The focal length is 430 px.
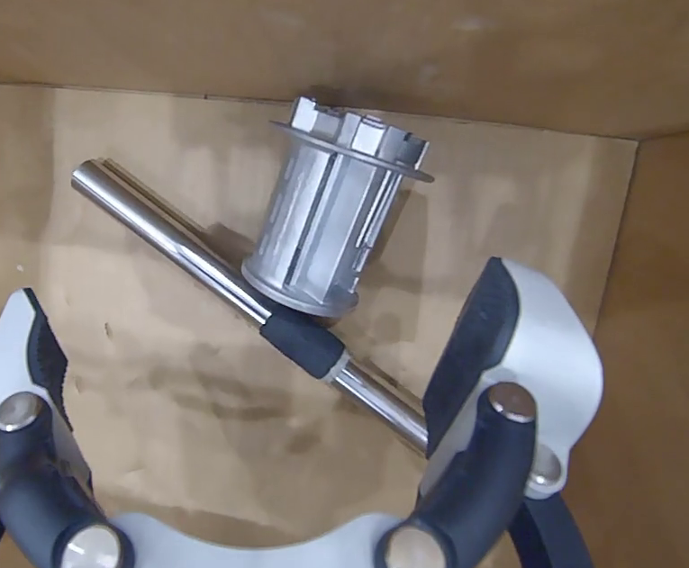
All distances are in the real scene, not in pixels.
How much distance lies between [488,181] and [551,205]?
27 mm

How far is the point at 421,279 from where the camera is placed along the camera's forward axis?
0.622 feet

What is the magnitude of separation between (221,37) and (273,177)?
0.269ft

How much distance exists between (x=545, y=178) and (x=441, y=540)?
0.503 ft

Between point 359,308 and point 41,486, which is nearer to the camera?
point 41,486

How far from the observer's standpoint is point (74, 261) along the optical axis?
0.18m

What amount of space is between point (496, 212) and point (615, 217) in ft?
0.15

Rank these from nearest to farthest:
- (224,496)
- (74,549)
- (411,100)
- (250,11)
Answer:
(74,549) < (250,11) < (411,100) < (224,496)

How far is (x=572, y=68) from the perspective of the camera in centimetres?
10.2

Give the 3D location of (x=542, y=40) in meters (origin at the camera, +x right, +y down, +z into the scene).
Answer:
(0.039, -0.047, 0.087)

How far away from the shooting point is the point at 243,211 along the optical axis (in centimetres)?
18.1

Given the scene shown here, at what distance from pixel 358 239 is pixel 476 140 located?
0.07 meters

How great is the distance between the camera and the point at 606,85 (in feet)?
0.37

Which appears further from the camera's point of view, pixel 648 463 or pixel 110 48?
pixel 648 463

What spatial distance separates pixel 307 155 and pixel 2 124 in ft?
0.49

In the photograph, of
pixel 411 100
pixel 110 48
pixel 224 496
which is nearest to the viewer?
pixel 110 48

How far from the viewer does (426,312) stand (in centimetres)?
19.3

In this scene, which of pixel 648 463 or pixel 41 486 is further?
pixel 648 463

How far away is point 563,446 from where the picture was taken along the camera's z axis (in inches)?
3.57

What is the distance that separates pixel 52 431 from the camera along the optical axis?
7.4cm

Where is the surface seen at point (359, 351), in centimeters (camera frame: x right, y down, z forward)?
(0.4, 3.2, 19.5)

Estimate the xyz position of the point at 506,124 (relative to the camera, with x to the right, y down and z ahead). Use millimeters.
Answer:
(61, -59, 172)

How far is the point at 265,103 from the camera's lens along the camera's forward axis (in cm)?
17.0
